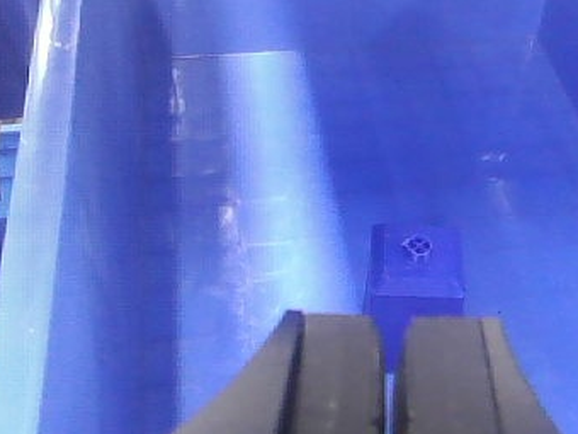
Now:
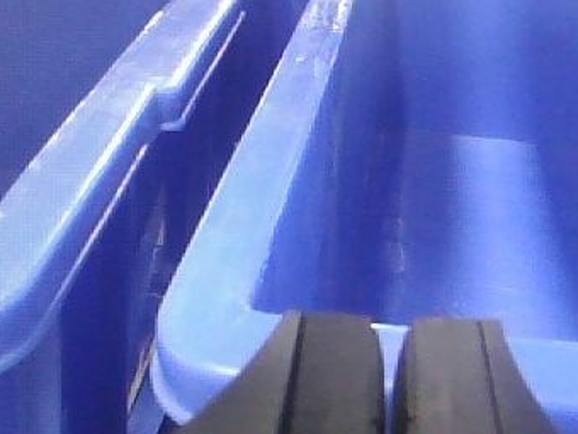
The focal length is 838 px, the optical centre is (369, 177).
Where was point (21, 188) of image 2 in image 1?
out of view
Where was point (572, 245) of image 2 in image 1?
[342, 175]
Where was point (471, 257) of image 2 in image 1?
[251, 210]
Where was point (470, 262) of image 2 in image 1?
[250, 217]
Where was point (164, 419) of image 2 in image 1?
out of view
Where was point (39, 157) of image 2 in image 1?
out of view
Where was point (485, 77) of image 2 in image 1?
out of view
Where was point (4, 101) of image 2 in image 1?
out of view
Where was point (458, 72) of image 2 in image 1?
out of view
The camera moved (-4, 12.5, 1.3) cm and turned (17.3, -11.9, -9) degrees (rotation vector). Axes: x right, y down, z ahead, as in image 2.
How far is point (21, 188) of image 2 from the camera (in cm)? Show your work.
In image 1: out of view, so can't triangulate
Depth ≈ 19.7 cm
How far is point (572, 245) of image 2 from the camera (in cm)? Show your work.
In image 1: (342, 175)
Lens distortion: small
With the camera's turn undone = (342, 175) rotated by (-17.3, 11.9, 9) degrees = (501, 447)
Disparity in y = 447 − 245 = 202 px
Pixels from centre = 447 − 177 = 270 px
Depth = (focal length × move down − pixels from centre × move ahead) ÷ disparity = (838 × 12.5 − 270 × 1.3) ÷ 202 = (10475 − 351) ÷ 202 = 10124 ÷ 202 = 50.1 cm
